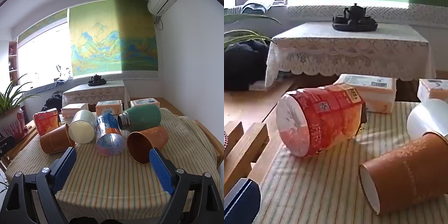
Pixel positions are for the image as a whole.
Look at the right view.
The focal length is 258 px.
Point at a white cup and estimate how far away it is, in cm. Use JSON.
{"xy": [444, 132], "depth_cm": 27.2}
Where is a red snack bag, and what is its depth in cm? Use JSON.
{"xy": [318, 121], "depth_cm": 29.0}
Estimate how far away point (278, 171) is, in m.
0.297
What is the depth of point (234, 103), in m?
1.187
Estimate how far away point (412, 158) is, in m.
0.238
